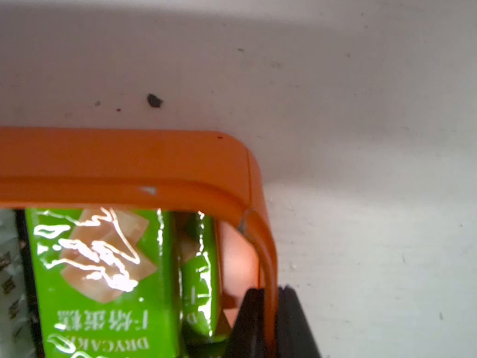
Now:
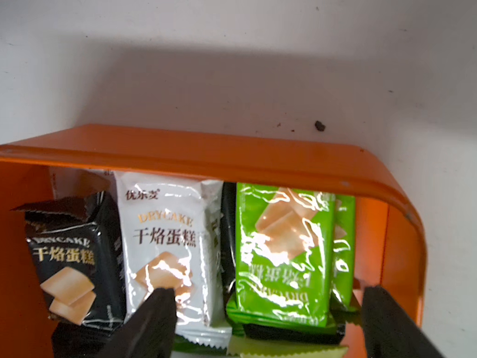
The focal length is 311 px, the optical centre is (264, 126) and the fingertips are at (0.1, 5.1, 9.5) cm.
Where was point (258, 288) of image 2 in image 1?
[76, 343]
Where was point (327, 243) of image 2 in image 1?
[166, 268]
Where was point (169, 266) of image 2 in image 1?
out of view
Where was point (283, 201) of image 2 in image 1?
[99, 219]
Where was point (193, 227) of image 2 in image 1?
out of view
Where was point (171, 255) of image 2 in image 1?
out of view
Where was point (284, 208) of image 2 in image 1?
[101, 229]
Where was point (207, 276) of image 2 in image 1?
out of view
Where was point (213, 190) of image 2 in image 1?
out of view
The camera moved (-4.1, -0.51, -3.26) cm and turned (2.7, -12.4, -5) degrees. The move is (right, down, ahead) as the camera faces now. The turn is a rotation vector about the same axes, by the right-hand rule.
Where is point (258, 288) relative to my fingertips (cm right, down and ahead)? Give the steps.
Match in image 1: (76, 343)
Lens distortion: small
With the camera's turn undone = (76, 343) rotated by (-2.7, 12.4, 5) degrees = (137, 328)
Shift in x = 137 - 258 = -121 px
Pixels from centre = 137 - 264 = -127 px
Depth = (focal length * move right - pixels from centre * move ahead) / shift = (311 * (-4.1) - (-127) * (-3.26)) / (-121) = (-1275.1 - 414.02) / (-121) = -1689.12 / (-121) = 14.0 cm
Right of the camera: about -0.3 cm
Down from the camera: about 6.8 cm
From the fingertips = (right, down, depth) - fingertips = (-0.3, 6.8, 14.0) - (0.1, 5.1, 9.5) = (-0.4, 1.7, 4.5) cm
Between the fingers? no
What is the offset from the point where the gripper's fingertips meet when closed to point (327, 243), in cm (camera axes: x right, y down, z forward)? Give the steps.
Match in image 1: (166, 268)
Lens distortion: small
With the camera's turn undone = (166, 268) rotated by (-2.7, 12.4, 5) degrees = (223, 273)
Shift in x = 223 - 327 = -104 px
Pixels from centre = 223 - 264 = -41 px
Depth = (focal length * move right - pixels from centre * move ahead) / shift = (311 * (-4.1) - (-41) * (-3.26)) / (-104) = (-1275.1 - 133.66) / (-104) = -1408.76 / (-104) = 13.5 cm
Right of the camera: about 2.7 cm
Down from the camera: about 4.8 cm
From the fingertips = (right, down, depth) - fingertips = (2.7, 4.8, 13.5) - (0.1, 5.1, 9.5) = (2.6, -0.3, 4.0) cm
Between the fingers? no
